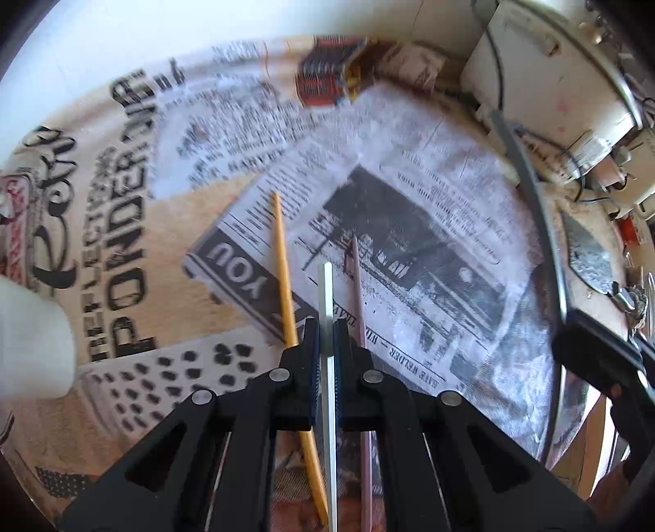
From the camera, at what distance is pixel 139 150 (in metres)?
0.174

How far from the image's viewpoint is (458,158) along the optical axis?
8.91 inches

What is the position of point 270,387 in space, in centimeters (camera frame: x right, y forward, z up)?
(-1.8, 7.2, -3.9)

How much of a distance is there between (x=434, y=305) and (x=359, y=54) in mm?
300

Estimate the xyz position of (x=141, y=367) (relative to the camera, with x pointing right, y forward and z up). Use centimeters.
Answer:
(-12.3, 12.1, -6.9)

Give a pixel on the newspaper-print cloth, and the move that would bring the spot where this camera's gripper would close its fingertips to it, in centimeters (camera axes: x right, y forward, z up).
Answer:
[409, 196], offset (6.7, 6.3, 8.9)

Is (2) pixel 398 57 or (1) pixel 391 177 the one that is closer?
(1) pixel 391 177

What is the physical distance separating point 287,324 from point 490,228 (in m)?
0.198

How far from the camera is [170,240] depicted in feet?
0.502

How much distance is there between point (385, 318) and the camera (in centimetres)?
15.7

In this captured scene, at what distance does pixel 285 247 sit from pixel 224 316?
0.059m

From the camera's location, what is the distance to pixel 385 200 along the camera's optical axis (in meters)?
0.187

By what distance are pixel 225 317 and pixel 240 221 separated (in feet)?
0.218

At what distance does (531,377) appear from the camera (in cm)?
15.8

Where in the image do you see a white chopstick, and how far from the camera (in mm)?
(327, 295), 124 mm

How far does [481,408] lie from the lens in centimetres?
14.4

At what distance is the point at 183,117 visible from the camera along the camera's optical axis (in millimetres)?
194

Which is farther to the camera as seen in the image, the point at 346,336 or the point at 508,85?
the point at 508,85

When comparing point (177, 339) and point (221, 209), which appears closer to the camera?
point (177, 339)
